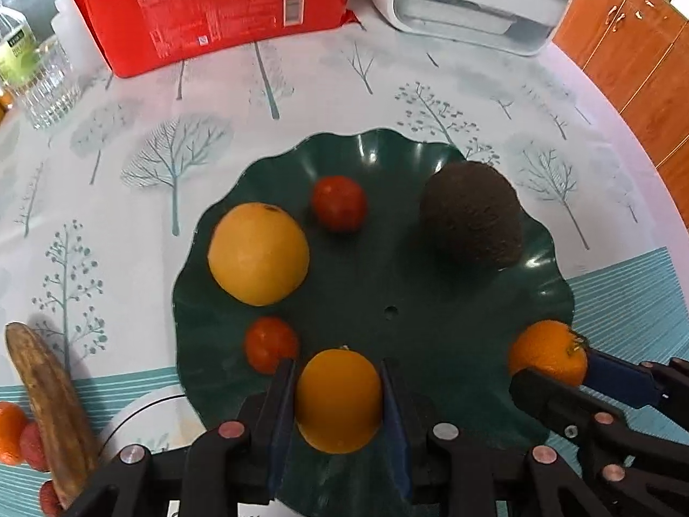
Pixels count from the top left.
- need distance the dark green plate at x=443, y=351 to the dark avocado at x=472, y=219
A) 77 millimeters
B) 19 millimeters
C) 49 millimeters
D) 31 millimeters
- A
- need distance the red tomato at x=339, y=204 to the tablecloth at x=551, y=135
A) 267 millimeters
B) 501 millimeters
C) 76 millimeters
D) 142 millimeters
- A
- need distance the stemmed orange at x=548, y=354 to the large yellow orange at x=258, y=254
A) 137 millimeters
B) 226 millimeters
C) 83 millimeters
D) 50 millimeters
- A
